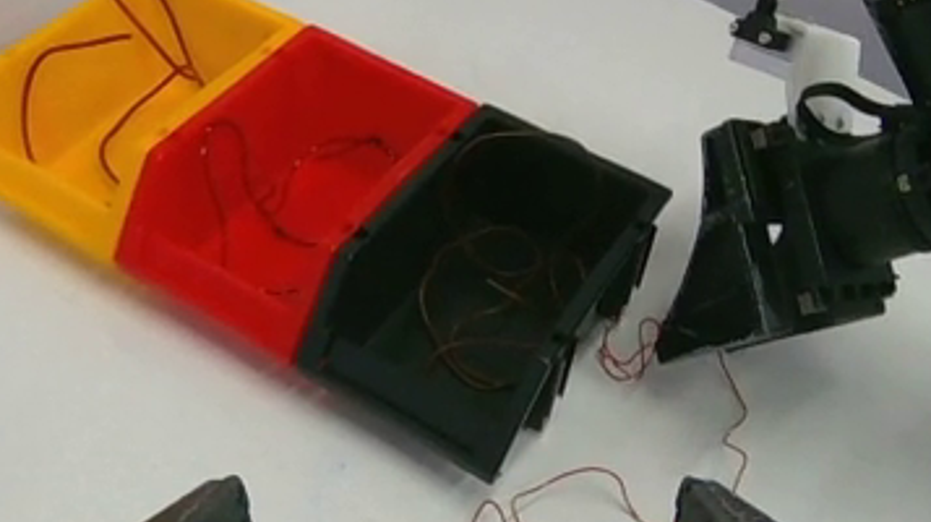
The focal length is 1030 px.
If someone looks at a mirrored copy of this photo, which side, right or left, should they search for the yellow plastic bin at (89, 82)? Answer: Right.
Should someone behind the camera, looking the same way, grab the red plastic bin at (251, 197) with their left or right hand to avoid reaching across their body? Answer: Left.
